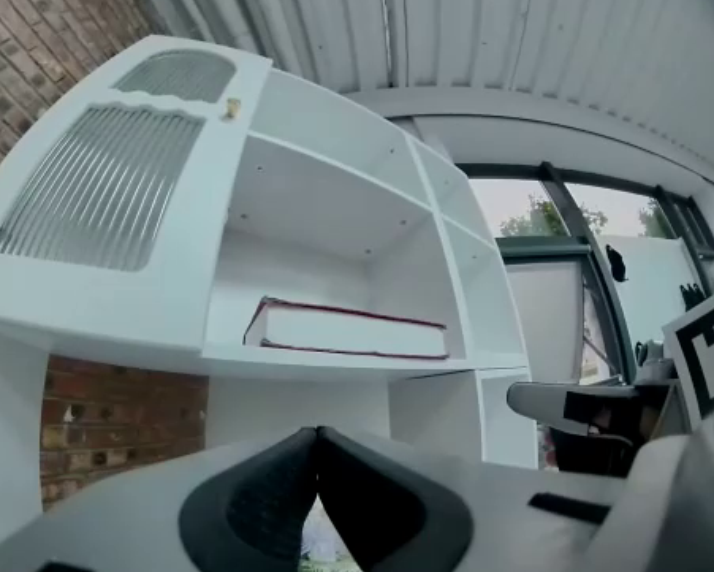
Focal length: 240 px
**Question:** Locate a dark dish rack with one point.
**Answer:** This image doesn't seem to have a dark dish rack in it.

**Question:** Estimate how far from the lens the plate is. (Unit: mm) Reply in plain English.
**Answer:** No plate in view, so I can't say.

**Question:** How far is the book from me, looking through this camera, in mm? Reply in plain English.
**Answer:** The camera is separated from the book by 274 mm.

